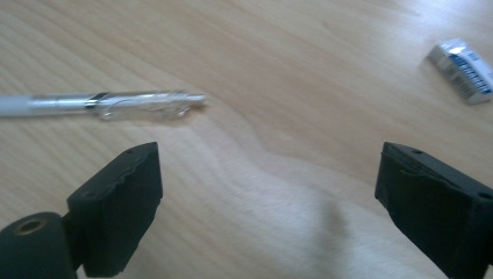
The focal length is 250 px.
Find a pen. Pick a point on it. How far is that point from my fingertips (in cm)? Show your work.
Where the fingertips would meet: pixel (266, 153), depth ≈ 11.2 cm
Pen: pixel (166, 105), depth ≈ 14.1 cm
Forward = object depth - fingertip depth = 14.1 - 11.2 = 2.9 cm
Right of the fingertips ≈ -5.3 cm
Down from the fingertips ≈ -2.5 cm
Distance = √(forward² + right² + down²) = √(2.9² + (-5.3)² + (-2.5)²) = 6.5 cm
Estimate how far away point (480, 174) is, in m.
0.131
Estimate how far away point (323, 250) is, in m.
0.115
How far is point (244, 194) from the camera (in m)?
0.126
